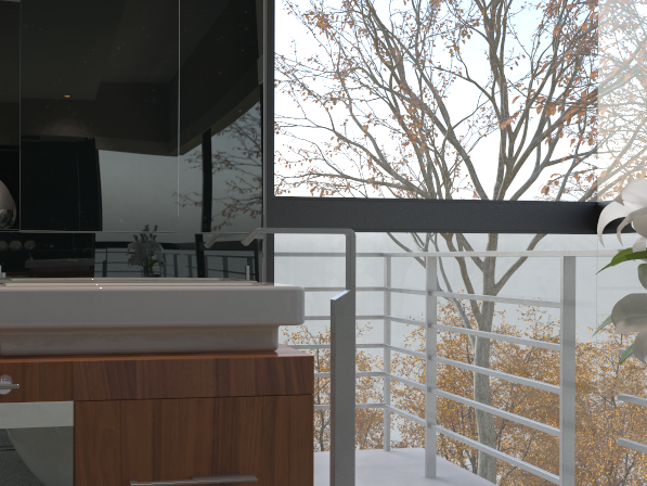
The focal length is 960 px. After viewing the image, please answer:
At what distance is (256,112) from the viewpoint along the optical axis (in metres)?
2.52

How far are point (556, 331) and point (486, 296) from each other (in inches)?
105

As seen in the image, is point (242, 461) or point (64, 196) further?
point (64, 196)

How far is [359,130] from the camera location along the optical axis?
5.22 m

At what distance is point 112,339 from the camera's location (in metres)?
2.05

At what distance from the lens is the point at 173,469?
1.98 metres

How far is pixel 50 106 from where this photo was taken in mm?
2350

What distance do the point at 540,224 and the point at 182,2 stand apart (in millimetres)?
1166

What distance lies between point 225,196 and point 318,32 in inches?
112

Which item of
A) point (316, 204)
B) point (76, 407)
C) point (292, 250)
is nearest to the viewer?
point (76, 407)

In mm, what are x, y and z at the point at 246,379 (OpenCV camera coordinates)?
(-163, 289, 2028)

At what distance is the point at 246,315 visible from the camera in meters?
2.09

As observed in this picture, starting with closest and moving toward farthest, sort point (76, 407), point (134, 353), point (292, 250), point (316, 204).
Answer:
1. point (76, 407)
2. point (134, 353)
3. point (316, 204)
4. point (292, 250)

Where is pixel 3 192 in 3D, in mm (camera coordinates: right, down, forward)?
(-808, -128, 2384)

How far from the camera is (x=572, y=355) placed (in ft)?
25.3

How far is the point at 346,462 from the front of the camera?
2.28 m

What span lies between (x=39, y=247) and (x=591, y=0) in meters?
12.2

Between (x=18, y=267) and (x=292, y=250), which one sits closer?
(x=18, y=267)

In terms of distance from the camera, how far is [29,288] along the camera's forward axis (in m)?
1.96

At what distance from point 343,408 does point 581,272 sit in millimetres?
3481

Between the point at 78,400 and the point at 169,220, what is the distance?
639 millimetres

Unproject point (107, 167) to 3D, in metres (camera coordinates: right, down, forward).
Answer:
(-0.54, -0.19, 2.39)

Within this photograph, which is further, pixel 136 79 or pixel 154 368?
pixel 136 79
